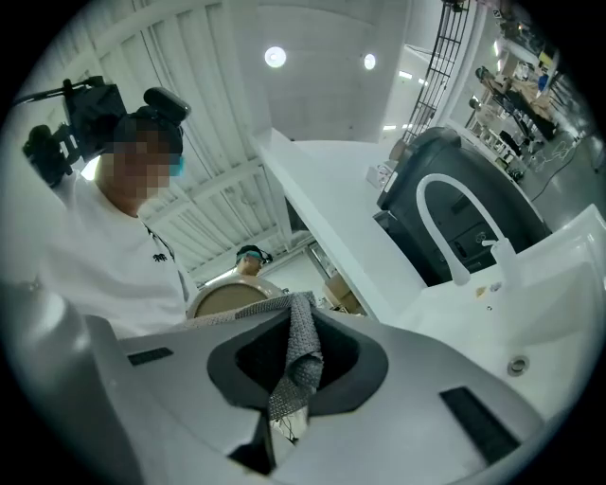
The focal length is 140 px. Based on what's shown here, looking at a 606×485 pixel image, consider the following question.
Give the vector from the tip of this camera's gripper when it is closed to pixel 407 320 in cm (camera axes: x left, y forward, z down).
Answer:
(-44.6, 36.2, 28.6)

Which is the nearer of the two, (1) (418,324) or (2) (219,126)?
(1) (418,324)

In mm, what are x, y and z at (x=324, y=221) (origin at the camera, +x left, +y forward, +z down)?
(-118, 754, -98)

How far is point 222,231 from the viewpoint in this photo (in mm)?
2456

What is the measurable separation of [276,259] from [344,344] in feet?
12.048

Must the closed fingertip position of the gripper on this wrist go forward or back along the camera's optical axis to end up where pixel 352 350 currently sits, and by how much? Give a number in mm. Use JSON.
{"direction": "back", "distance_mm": 46}

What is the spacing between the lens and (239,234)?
2.780 meters

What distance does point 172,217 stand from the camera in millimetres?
1503

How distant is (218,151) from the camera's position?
138.9 cm

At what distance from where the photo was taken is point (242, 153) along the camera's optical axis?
158.6 cm

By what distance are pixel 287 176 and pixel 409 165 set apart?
2.377ft

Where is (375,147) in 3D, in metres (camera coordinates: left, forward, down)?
(-1.626, 2.654, -2.051)

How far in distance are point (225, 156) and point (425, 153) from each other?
6.304 ft

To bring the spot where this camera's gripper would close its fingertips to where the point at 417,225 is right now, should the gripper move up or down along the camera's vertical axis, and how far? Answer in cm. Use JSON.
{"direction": "up", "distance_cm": 12.6}

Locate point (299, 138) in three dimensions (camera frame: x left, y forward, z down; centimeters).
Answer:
(6.3, 300.3, -240.6)

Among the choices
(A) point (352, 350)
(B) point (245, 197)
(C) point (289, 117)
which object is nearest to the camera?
(A) point (352, 350)

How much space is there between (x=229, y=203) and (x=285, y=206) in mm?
933

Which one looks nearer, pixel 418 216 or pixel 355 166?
pixel 418 216

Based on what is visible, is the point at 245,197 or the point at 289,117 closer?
the point at 245,197

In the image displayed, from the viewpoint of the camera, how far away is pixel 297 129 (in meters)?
2.766

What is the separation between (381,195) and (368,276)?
45.0cm

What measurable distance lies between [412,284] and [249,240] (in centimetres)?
300.5

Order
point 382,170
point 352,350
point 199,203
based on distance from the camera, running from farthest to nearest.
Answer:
point 199,203
point 382,170
point 352,350

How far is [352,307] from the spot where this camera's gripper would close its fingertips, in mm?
1723

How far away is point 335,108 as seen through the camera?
2.684 m

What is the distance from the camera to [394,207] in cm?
74.3

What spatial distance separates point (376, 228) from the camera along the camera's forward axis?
2.310 ft
